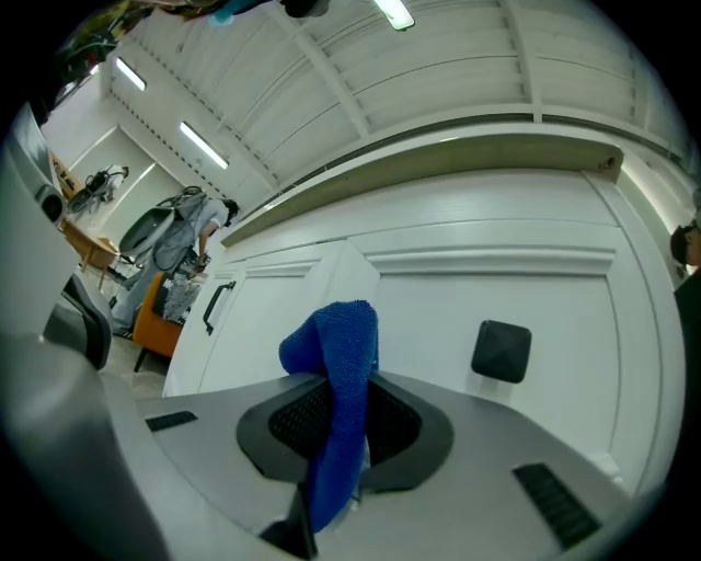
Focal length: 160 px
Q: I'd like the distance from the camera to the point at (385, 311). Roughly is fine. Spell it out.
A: Thirteen centimetres.
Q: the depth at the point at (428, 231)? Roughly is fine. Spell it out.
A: Thirteen centimetres.
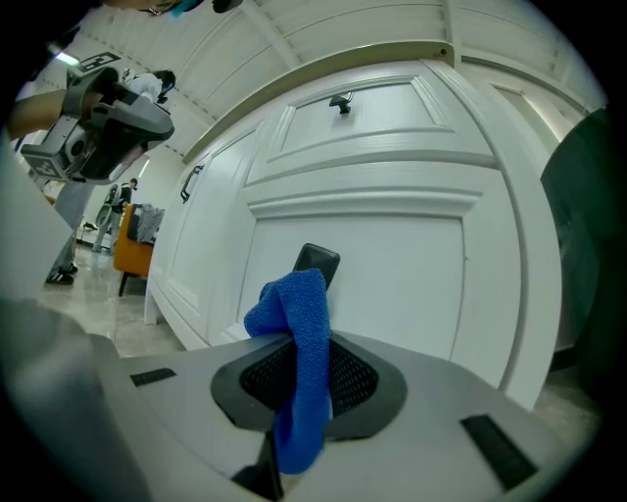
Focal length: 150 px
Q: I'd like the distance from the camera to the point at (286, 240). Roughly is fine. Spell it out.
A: Fourteen centimetres.
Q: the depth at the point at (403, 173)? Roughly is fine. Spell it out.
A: Ten centimetres.
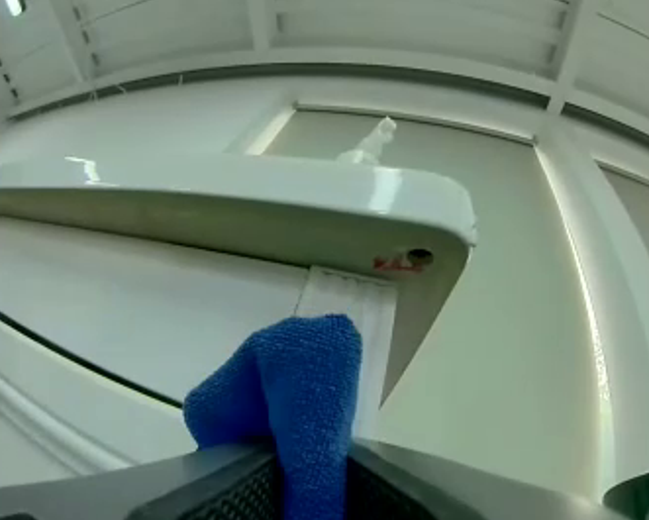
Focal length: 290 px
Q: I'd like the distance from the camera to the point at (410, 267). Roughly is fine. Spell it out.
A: Fifteen centimetres.
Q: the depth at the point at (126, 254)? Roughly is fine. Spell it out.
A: Eighteen centimetres.
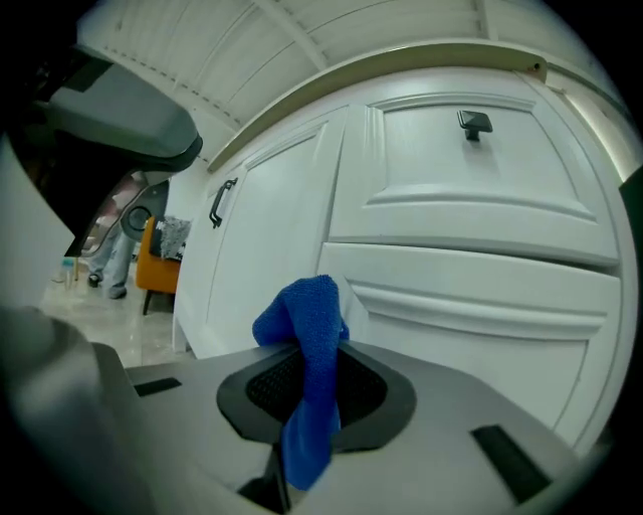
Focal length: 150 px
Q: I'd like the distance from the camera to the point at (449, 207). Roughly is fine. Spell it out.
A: Eight centimetres.
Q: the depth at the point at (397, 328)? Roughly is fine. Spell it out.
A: Nine centimetres.
